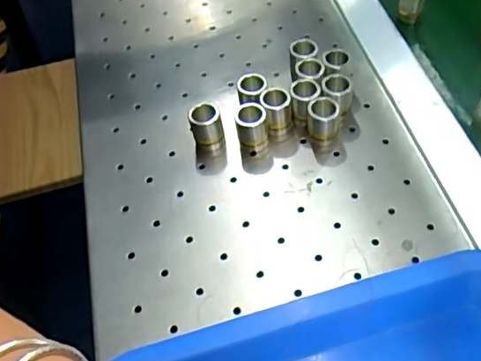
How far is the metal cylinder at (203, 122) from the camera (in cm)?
38.2
